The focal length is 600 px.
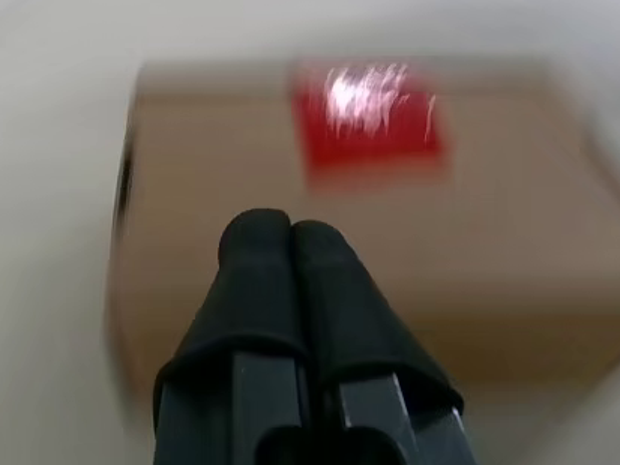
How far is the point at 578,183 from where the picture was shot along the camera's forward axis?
14.4 centimetres

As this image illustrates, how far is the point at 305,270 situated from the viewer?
79 millimetres

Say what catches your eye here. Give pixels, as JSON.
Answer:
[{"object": "box", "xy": [213, 225]}, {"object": "red tape", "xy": [371, 123]}]

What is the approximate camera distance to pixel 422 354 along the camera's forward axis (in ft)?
0.22

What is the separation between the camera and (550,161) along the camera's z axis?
0.492ft

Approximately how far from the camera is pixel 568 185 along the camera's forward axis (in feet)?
0.47

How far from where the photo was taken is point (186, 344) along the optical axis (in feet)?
0.21

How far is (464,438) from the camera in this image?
0.06 meters
